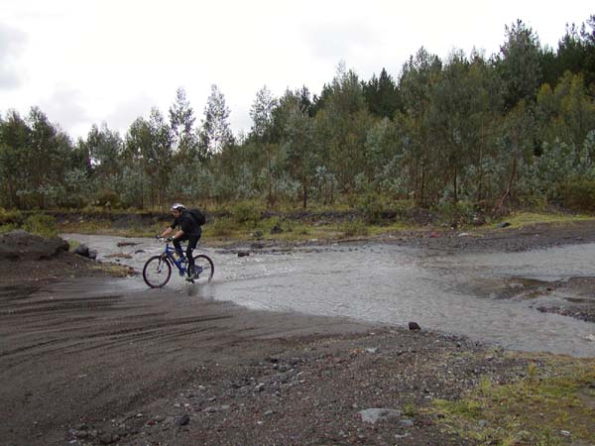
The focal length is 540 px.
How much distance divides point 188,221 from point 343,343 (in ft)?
26.7

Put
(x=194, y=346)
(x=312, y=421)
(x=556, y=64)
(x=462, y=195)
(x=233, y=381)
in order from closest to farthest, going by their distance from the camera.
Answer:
(x=312, y=421) < (x=233, y=381) < (x=194, y=346) < (x=462, y=195) < (x=556, y=64)

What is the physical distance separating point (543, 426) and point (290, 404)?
2.50m

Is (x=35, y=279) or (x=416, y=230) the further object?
(x=416, y=230)

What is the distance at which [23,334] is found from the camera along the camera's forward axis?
30.0 ft

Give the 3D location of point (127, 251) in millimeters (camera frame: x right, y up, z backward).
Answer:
(-8657, -1439, -27328)

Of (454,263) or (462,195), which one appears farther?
(462,195)

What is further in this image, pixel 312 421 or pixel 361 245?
pixel 361 245

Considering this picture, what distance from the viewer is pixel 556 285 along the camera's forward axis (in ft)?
44.3

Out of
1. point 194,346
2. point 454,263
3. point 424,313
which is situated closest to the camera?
point 194,346

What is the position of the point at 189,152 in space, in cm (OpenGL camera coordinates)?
(-964, 635, -4809)

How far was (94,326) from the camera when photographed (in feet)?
32.1

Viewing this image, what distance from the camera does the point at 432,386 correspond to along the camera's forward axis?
611cm

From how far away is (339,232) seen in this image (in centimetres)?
2991

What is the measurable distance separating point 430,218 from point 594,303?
19799 millimetres

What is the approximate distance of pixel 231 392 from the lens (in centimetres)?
636

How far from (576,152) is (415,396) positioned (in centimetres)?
3615

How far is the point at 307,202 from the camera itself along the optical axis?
40.1 metres

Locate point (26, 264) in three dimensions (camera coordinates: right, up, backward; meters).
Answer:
(-8.10, -1.23, -16.03)

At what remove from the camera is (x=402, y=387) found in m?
6.11

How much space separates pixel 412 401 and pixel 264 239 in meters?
23.9

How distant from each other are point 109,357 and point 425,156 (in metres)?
28.7

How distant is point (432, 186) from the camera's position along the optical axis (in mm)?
33531
